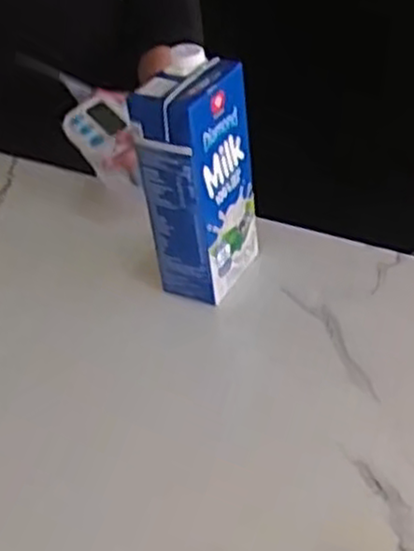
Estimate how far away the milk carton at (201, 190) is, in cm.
67.1
